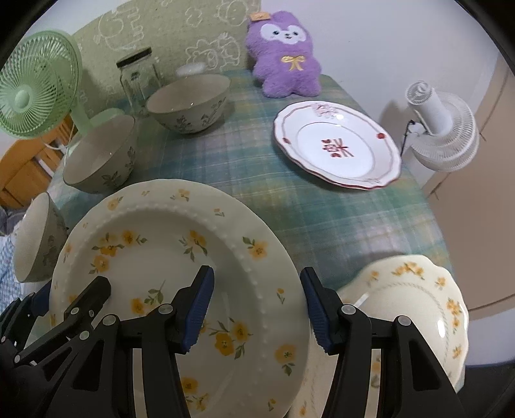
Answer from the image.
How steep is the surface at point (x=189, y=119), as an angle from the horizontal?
73°

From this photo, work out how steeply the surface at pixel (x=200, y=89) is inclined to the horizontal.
49°

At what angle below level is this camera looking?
59°

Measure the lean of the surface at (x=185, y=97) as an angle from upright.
38°

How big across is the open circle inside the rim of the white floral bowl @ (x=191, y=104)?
11 centimeters

